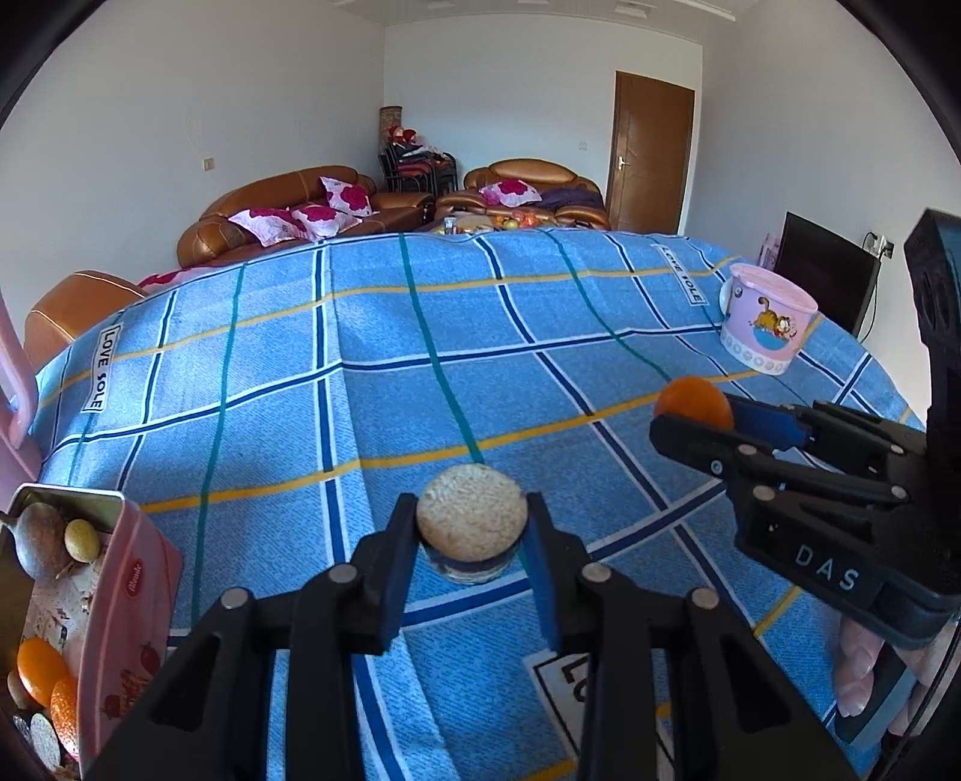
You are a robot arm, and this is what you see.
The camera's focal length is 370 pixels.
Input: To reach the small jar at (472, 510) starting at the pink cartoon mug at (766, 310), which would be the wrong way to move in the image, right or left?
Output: right
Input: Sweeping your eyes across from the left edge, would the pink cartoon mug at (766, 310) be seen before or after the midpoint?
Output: after
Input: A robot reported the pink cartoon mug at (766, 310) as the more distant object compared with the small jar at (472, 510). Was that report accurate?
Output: yes
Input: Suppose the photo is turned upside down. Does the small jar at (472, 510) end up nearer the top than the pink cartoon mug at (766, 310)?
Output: yes
